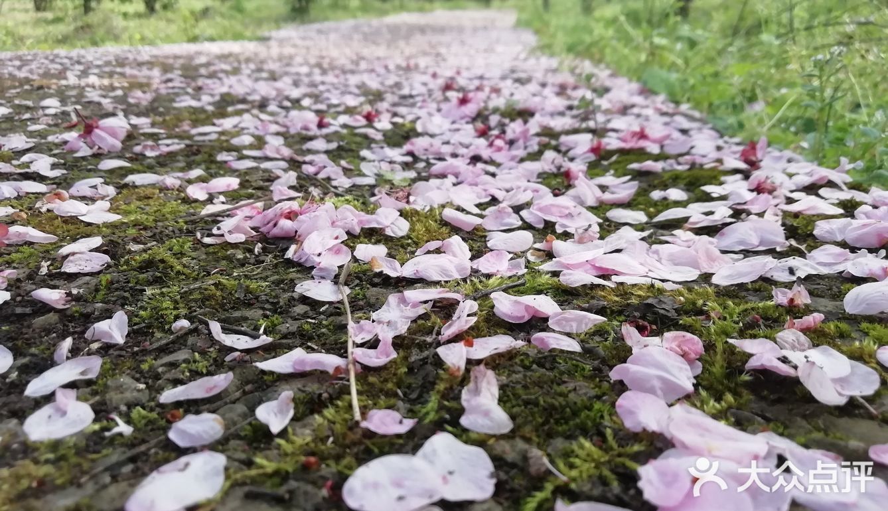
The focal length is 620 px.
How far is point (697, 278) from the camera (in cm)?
18.0
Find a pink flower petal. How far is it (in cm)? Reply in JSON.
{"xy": [656, 373], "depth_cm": 13.1}
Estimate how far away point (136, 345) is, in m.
0.146
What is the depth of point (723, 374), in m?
0.135
